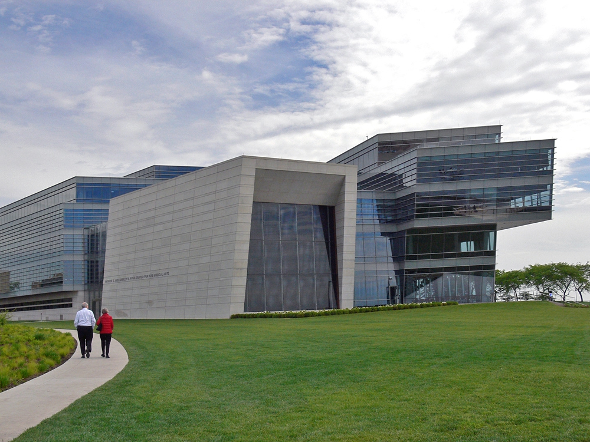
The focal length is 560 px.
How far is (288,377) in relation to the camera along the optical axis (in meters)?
13.0

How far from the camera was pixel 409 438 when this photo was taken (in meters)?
7.83

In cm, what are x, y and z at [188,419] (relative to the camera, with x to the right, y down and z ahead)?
(-179, 335, 934)

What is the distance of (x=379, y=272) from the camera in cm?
5756

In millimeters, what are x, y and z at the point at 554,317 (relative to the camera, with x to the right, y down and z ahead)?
(15393, 5726, 32969)

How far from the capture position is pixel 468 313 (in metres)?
37.8

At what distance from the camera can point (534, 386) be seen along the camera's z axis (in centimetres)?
1076

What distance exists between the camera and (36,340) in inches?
867

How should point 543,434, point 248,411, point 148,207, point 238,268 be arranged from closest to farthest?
point 543,434 → point 248,411 → point 238,268 → point 148,207

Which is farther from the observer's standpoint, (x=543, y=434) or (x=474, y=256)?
(x=474, y=256)

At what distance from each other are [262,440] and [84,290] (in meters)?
77.2

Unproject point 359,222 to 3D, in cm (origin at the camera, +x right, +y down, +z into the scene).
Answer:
(668, 15, 5741)

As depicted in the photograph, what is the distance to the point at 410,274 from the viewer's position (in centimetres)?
5775

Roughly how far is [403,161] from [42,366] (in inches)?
1812

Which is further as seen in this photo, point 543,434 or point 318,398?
point 318,398

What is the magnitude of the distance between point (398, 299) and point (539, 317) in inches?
1020

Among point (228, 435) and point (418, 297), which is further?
point (418, 297)

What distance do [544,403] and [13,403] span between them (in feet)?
32.8

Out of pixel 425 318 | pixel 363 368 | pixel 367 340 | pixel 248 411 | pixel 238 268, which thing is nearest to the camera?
pixel 248 411

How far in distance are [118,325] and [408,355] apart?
992 inches

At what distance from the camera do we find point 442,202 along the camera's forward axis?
180 ft

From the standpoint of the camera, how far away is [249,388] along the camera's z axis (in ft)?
39.2

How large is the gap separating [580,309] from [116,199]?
43761 millimetres
